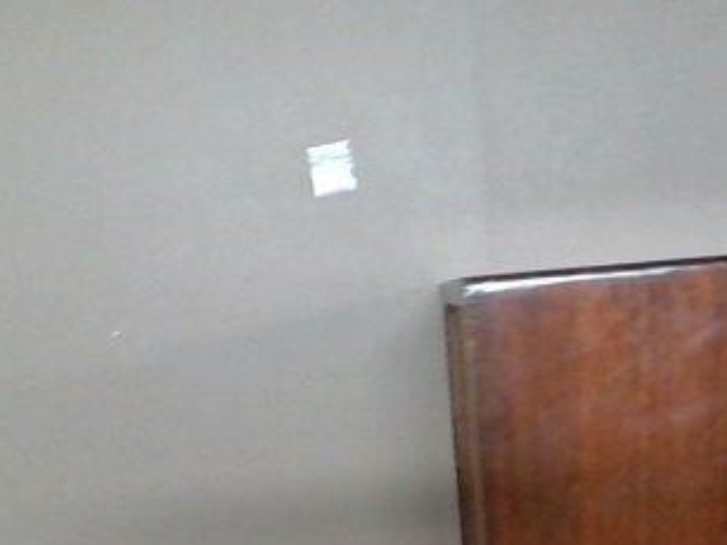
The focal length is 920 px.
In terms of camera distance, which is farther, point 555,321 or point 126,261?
point 126,261

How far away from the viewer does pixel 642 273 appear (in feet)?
1.159

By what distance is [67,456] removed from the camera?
0.565 meters

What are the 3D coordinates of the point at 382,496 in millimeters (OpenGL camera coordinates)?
(12, -139, -558)

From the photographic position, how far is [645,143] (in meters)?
0.561

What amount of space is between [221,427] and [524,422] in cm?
26.1

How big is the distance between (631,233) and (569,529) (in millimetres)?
256

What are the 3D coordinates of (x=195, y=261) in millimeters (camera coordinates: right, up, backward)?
(-102, 5, -566)

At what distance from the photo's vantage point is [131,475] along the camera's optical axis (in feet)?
1.847

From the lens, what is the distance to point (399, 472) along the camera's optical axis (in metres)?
0.558

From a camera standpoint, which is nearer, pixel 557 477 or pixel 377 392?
pixel 557 477

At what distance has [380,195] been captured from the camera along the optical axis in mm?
564

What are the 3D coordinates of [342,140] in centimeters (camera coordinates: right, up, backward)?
(-1.3, 7.7, -56.6)

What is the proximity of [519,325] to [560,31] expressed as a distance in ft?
0.893

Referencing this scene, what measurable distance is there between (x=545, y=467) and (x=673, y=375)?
6.1 centimetres

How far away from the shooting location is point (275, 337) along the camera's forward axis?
22.17 inches

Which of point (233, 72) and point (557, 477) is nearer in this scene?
point (557, 477)

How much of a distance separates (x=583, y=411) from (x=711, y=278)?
0.070 metres

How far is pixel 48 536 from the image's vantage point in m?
0.563

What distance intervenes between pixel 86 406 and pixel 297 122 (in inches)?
8.52

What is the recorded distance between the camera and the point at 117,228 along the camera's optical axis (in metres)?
0.568
